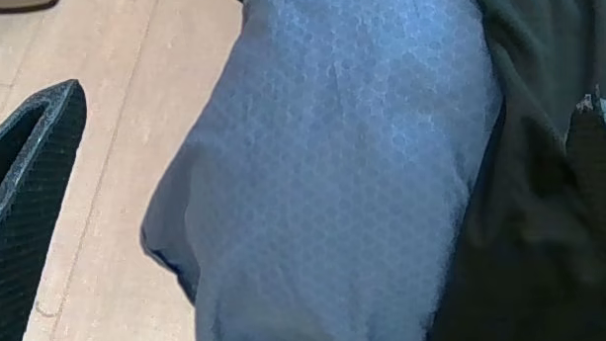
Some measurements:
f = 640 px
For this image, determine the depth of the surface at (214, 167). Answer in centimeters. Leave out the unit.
36.0
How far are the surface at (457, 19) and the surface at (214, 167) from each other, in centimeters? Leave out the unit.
15.4
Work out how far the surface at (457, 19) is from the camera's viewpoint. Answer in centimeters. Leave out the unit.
33.4
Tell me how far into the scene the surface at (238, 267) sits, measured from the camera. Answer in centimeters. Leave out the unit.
35.0
